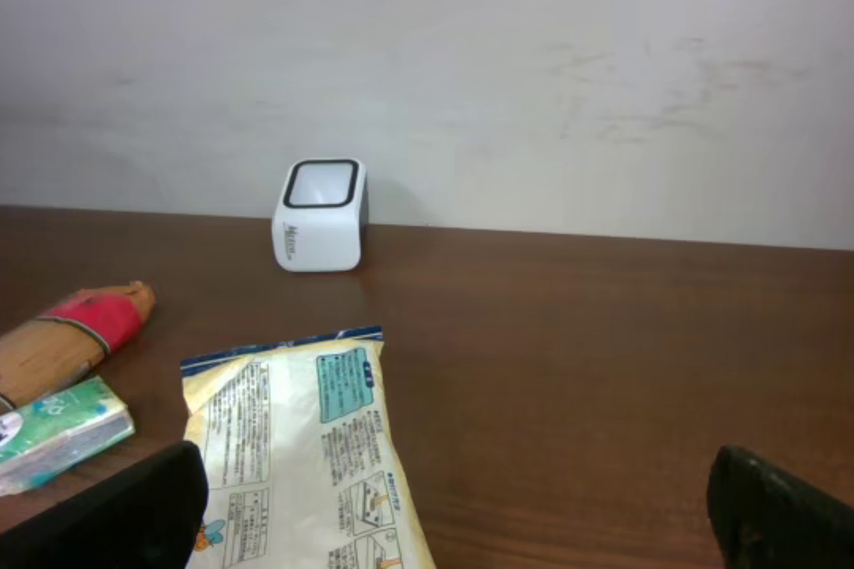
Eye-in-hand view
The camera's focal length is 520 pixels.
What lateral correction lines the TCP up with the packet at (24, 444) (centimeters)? Left 24.6 cm.
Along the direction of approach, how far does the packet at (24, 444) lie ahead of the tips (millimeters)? 151 mm.
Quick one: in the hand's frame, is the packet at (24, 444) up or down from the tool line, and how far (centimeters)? Down 13.3 cm.
